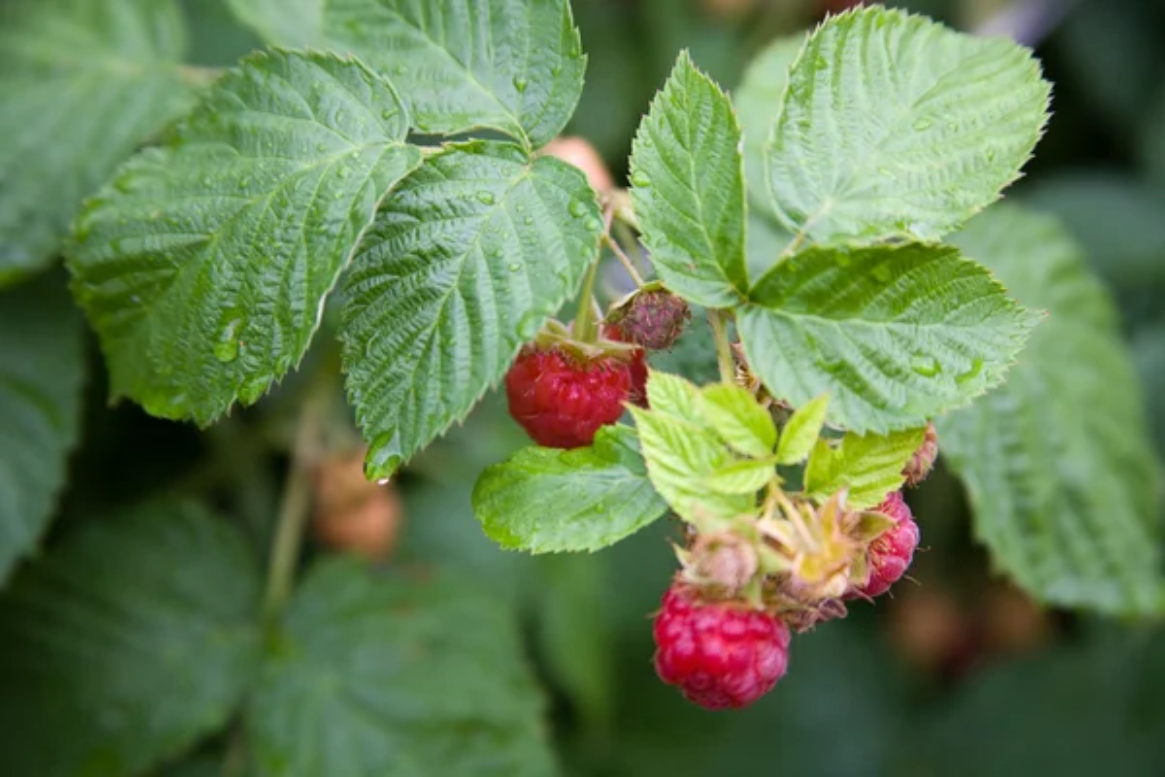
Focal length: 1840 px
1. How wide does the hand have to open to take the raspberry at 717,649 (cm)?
About 1.7 centimeters
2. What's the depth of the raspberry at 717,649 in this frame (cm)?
About 22.5 centimeters
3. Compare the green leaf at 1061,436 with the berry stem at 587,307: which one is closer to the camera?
The berry stem
